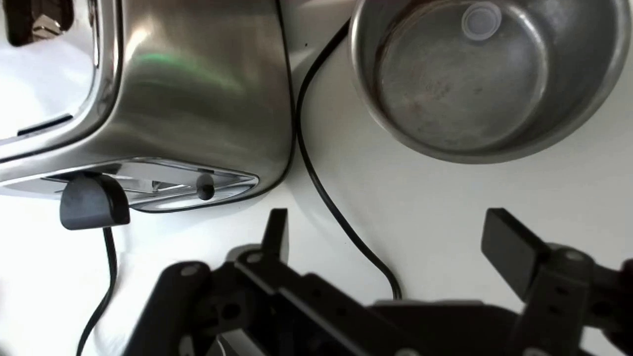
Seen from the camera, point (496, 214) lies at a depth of 14.9 cm.
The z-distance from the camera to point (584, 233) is 26.3 cm.
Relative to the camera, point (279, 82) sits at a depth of 28.1 cm.
